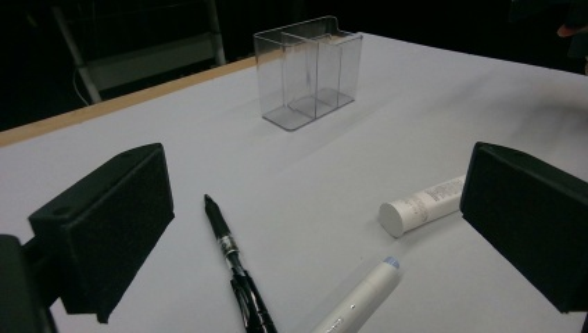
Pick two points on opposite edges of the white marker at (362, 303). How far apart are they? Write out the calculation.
Actual size ≈ 1.8 cm
Endpoints: (351, 293), (372, 313)
Apparent size = √((372 − 351)² + (313 − 293)²) = 29 px
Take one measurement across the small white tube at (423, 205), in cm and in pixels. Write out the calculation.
Actual size ≈ 2.3 cm
Endpoints: (419, 192), (429, 221)
Apparent size = √((429 − 419)² + (221 − 192)²) = 31 px
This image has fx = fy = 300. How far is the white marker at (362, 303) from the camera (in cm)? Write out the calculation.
Depth = focal length × actual size / apparent size = 300 × 1.8 / 29 = 18.6 cm
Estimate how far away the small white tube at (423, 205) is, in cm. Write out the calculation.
Depth = focal length × actual size / apparent size = 300 × 2.3 / 31 = 22.3 cm
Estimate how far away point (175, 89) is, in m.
0.525
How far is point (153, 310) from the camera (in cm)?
19.1
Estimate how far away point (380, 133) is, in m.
0.357
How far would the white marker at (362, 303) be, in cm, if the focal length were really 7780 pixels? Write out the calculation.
Depth = focal length × actual size / apparent size = 7780 × 1.8 / 29 = 482.9 cm
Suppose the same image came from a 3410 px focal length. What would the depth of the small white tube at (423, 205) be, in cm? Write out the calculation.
Depth = focal length × actual size / apparent size = 3410 × 2.3 / 31 = 253.0 cm
